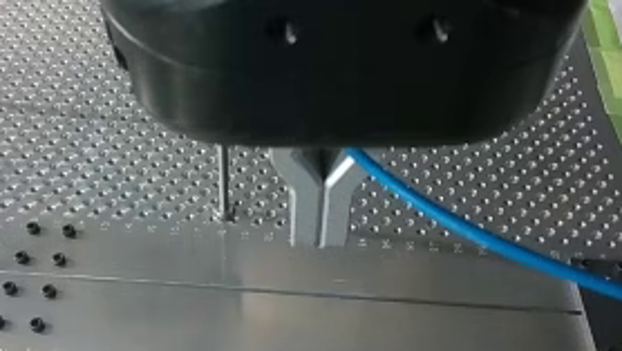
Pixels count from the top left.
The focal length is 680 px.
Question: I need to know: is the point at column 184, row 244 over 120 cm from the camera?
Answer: No.

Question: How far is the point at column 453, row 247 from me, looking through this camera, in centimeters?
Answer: 58.3 cm.

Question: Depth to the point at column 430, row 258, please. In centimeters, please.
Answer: 57.4 cm.

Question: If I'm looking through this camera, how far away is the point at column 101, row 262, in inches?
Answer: 21.4 in.

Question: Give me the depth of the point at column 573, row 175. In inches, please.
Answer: 25.7 in.

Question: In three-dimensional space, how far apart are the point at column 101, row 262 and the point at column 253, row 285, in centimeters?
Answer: 12.6 cm.

